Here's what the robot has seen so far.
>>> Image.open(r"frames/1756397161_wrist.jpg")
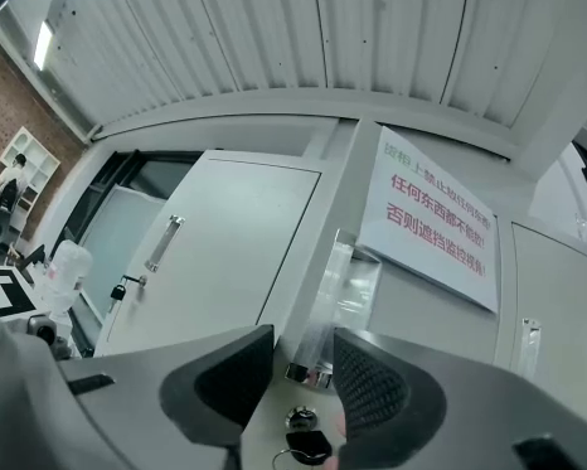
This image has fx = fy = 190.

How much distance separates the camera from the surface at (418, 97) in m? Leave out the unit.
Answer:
0.882
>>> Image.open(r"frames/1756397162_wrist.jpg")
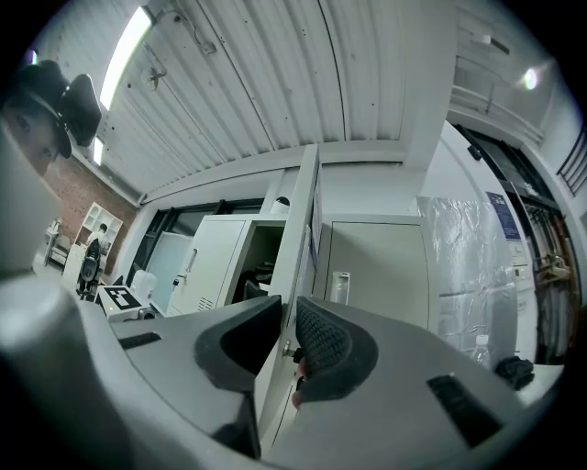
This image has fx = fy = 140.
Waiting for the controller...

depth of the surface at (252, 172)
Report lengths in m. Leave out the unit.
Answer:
1.478
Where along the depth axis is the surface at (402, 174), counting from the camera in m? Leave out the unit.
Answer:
0.925
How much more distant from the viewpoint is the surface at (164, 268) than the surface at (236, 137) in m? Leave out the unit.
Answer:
0.522
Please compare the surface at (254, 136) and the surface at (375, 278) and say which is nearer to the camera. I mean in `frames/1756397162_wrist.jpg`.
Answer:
surface at (375, 278)
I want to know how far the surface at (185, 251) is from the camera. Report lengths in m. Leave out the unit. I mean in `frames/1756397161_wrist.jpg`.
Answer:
0.288
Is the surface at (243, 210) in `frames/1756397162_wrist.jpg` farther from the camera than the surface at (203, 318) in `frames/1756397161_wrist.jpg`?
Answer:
Yep
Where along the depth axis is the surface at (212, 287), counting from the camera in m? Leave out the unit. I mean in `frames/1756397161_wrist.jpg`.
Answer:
0.249
